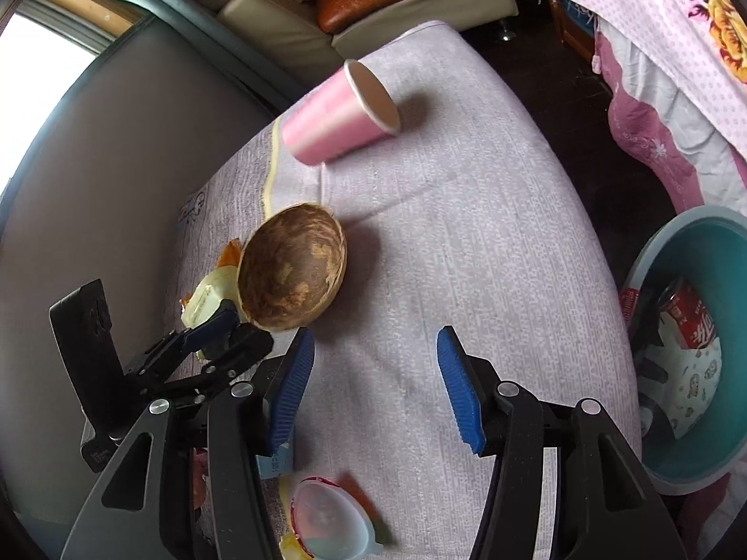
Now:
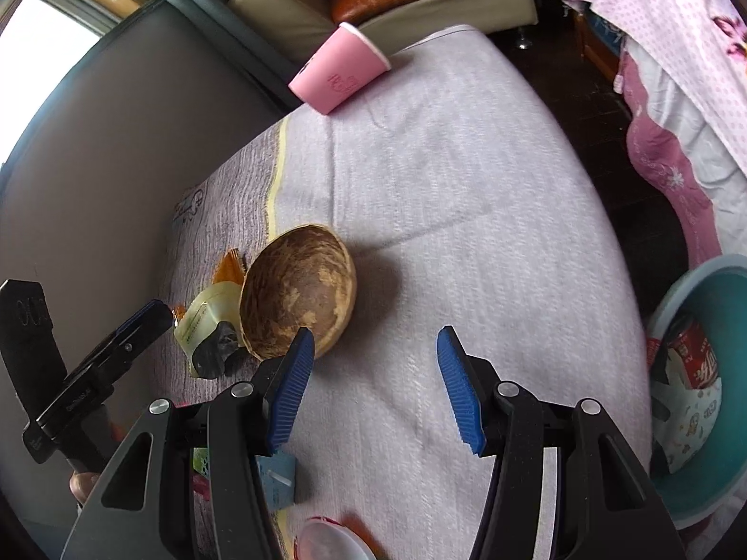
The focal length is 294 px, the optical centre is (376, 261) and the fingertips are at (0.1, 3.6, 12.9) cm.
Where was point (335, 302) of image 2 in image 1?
[326, 271]
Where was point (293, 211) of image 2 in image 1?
[287, 198]
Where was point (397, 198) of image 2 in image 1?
[375, 177]
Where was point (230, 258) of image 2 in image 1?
[231, 247]
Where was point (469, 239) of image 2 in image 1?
[437, 203]
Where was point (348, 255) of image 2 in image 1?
[339, 229]
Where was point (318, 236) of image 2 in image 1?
[310, 214]
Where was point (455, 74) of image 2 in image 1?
[424, 65]
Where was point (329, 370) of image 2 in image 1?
[320, 332]
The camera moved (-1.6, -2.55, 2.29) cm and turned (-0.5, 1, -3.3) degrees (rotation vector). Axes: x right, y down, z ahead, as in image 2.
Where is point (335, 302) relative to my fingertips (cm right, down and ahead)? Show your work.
Same point in image 1: (326, 271)
Lens distortion: small
With the camera's turn undone = (326, 271) rotated by (0.5, -1, 3.3) degrees = (320, 265)
Shift in y = 265 − 302 = -37 px
Pixels from centre = 265 − 261 = 4 px
Depth = (focal length × move down − pixels from centre × move ahead) ÷ shift = (294 × (-2.55) − 4 × 2.29) ÷ (-37) = (-749.7 − 9.16) ÷ (-37) = -758.86 ÷ (-37) = 20.5 cm
Right of the camera = (x − centre x) × depth ÷ focal length = (335 − 376) × 20.5 ÷ 294 = -2.9 cm
Down from the camera = (y − centre y) × depth ÷ focal length = (302 − 261) × 20.5 ÷ 294 = 2.9 cm
Offset = (right, down, depth) − fingertips = (-2.9, 2.9, 20.5) − (0.1, 3.6, 12.9) = (-3.0, -0.7, 7.6) cm
If I closed now, would that point be between the fingertips? no
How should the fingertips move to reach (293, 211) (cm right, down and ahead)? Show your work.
Same point in image 1: (287, 198)
Lens distortion: too large to triangulate
Depth by eye ≈ 25.6 cm
Right of the camera ≈ -7.4 cm
Down from the camera ≈ -4.5 cm
Offset = (right, down, depth) − fingertips = (-7.4, -4.5, 25.6) − (0.1, 3.6, 12.9) = (-7.5, -8.1, 12.7) cm
If I closed now, would that point be between the fingertips? no
